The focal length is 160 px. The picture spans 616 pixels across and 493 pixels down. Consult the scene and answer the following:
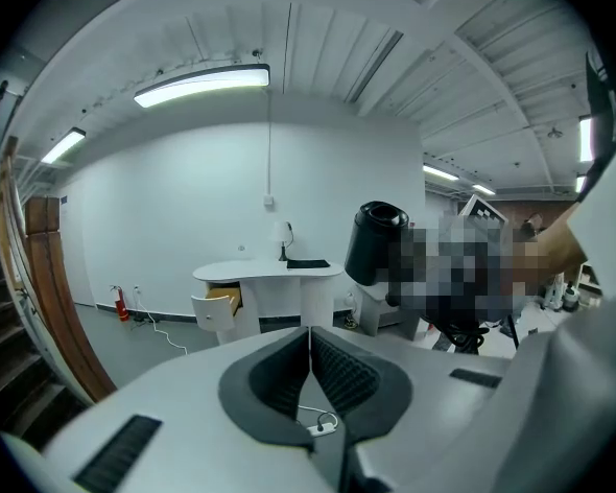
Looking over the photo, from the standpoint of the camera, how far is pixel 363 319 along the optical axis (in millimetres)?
1634

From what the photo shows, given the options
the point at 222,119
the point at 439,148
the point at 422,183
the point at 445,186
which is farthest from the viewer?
the point at 445,186

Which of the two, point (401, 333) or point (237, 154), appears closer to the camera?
point (237, 154)

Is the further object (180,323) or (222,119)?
(180,323)

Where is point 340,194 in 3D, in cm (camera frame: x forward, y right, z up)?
(160.8, 34.7, 54.9)

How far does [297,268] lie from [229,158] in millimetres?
1313

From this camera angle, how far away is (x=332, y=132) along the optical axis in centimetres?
151.6

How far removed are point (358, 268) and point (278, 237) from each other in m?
1.216

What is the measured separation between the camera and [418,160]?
5.624ft

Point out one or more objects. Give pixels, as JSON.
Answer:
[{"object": "drawer", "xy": [222, 297]}]

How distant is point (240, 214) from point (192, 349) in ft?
4.585

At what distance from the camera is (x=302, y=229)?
158.7 cm

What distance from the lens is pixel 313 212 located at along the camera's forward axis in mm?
1585

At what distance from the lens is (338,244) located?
5.448 feet

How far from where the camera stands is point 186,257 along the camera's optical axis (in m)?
1.441

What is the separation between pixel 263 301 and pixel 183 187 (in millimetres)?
1508

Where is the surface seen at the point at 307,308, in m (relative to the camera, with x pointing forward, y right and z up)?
(1.223, -0.004, -0.505)

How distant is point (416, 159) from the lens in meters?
1.709
